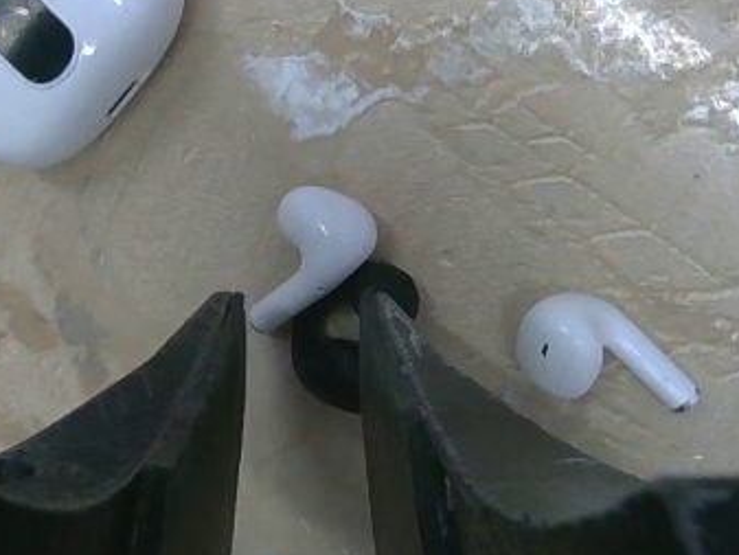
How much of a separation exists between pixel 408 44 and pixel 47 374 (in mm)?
102

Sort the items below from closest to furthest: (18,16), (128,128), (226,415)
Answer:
(226,415), (18,16), (128,128)

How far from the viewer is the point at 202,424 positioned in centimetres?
9.1

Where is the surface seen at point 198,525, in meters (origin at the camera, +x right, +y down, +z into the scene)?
(-0.018, 0.026, 0.091)

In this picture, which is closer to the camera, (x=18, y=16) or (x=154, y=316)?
(x=18, y=16)

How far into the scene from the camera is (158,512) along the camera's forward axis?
68 millimetres

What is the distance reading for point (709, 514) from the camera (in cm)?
3.4

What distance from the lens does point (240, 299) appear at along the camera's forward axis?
14.3 cm

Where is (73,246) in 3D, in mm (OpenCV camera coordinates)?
(-61, -6, 175)

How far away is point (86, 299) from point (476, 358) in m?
0.080

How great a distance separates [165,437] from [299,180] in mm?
87

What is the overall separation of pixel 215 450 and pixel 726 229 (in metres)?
0.096

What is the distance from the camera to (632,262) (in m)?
0.155

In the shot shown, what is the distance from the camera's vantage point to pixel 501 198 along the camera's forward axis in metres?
0.157

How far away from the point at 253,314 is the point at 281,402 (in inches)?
0.74

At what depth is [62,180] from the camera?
0.173 metres

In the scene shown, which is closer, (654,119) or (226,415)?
(226,415)

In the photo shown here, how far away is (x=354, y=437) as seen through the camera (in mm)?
170

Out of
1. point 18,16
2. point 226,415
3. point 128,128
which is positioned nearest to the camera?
point 226,415

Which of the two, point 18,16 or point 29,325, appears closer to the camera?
point 18,16

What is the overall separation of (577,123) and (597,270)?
0.026 metres

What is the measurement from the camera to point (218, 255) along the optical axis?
0.555ft

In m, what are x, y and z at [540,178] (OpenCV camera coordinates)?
(0.030, -0.018, 0.155)
